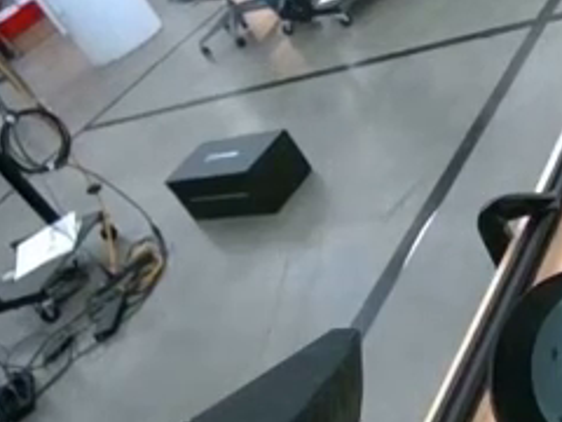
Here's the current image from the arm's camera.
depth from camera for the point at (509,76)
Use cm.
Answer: 274.8 cm
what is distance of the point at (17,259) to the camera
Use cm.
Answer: 347.3 cm
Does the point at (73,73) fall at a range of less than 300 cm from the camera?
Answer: no
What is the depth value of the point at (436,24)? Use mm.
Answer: 3508 mm
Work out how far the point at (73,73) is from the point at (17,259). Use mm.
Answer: 2751 mm
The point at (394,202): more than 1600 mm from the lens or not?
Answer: yes
